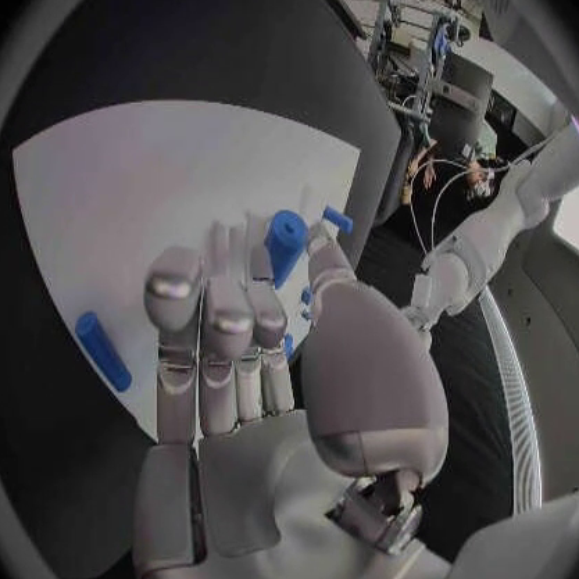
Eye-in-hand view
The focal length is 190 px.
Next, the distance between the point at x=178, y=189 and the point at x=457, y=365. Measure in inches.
71 in

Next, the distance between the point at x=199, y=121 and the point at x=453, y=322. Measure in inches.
86 in

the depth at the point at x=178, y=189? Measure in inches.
4 in

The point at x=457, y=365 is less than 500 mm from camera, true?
no

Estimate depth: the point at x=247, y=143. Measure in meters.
0.13 m

